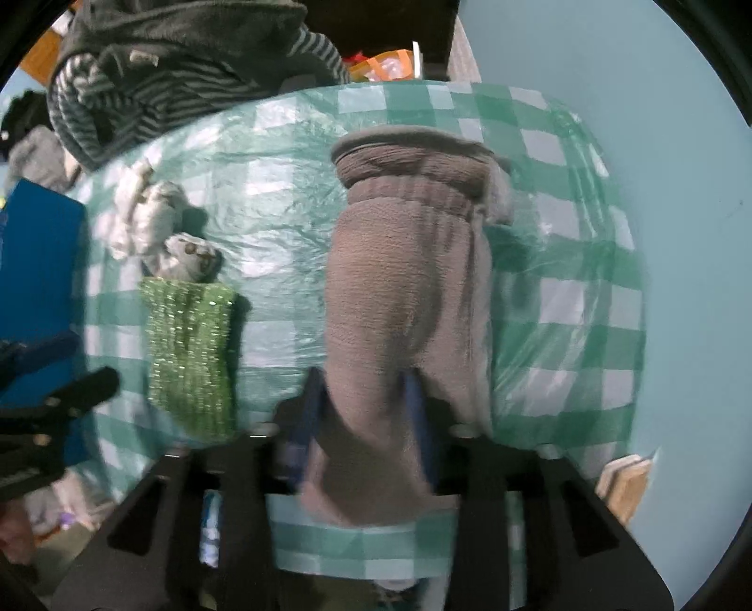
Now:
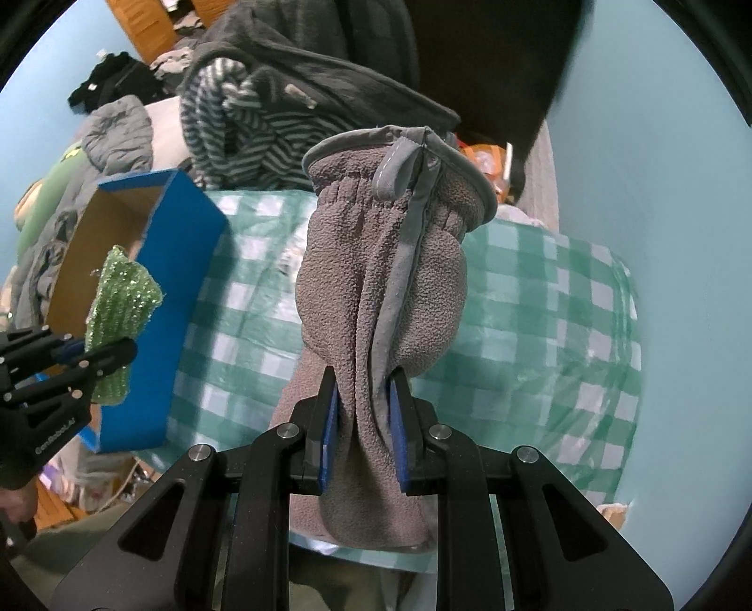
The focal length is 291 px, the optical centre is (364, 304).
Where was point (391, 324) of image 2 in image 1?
moved
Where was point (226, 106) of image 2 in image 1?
[80, 100]
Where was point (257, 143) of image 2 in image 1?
[128, 121]
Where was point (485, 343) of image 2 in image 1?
hidden
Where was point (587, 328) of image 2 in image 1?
[529, 193]
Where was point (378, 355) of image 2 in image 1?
moved
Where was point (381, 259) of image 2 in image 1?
moved
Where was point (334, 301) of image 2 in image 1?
moved
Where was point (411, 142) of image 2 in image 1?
moved
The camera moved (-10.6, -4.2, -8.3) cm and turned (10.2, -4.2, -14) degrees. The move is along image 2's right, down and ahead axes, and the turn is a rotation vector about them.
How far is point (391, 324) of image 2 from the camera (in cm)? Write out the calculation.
Match in image 1: it moved, so can't triangulate
Estimated depth: about 10.7 cm
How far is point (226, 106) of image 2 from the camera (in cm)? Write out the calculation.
Match in image 1: (80, 100)
Lens distortion: too large to triangulate
Estimated depth: about 35.1 cm
